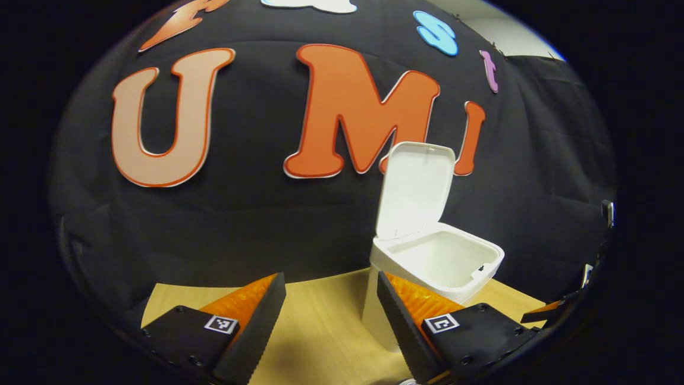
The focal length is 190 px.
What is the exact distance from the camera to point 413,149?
1.078 ft

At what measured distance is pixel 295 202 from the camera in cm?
43.6

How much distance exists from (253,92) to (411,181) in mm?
366

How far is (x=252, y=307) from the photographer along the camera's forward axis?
8.5 centimetres

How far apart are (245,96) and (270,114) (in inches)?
2.69

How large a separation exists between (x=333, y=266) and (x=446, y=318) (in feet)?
1.89

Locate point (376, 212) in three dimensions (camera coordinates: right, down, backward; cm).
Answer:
(10.1, 6.5, -55.0)

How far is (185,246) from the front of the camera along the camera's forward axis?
0.36 metres

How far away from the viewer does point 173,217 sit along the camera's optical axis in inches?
12.58

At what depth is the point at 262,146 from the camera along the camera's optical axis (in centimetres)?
35.1

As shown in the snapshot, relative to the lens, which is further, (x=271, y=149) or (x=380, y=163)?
(x=380, y=163)

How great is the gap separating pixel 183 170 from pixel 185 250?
260 millimetres

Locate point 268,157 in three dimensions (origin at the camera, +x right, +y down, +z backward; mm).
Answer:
(-151, -81, -366)

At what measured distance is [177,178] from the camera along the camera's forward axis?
11.37 inches

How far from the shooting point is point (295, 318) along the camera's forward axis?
43.1cm

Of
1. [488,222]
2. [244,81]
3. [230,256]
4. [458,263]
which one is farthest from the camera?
[488,222]

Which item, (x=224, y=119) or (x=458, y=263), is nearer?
(x=224, y=119)

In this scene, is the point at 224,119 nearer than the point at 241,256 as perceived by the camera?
Yes

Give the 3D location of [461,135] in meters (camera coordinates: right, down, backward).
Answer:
(0.413, -0.221, -0.532)

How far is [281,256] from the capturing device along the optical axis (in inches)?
19.39

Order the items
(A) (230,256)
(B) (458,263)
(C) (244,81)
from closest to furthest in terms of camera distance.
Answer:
(C) (244,81)
(B) (458,263)
(A) (230,256)

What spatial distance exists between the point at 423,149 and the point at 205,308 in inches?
15.64

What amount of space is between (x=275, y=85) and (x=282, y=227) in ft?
1.22
